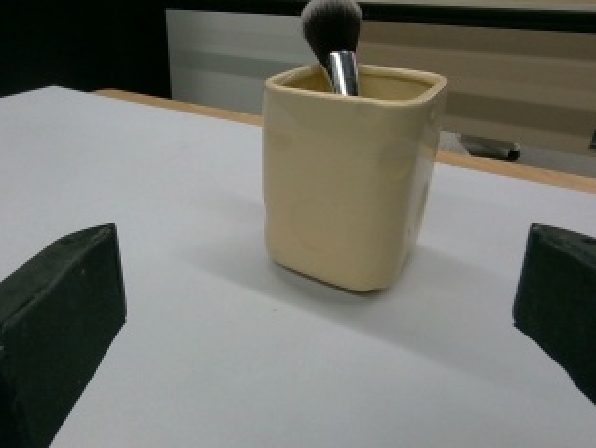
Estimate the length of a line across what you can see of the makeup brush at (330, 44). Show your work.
Actual size ≈ 2.7 cm
Edge pixels: (309, 44), (356, 44)
Size in pixels = 356 - 309 = 47 px
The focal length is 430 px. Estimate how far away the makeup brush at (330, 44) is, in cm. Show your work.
Distance from the camera = focal length · actual size / size in pixels = 430 · 2.7 / 47 = 24.7 cm
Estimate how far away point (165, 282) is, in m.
0.245
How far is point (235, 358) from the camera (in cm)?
19.7
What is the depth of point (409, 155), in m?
0.192
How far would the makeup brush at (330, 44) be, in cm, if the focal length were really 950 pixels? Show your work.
Distance from the camera = focal length · actual size / size in pixels = 950 · 2.7 / 47 = 54.6 cm
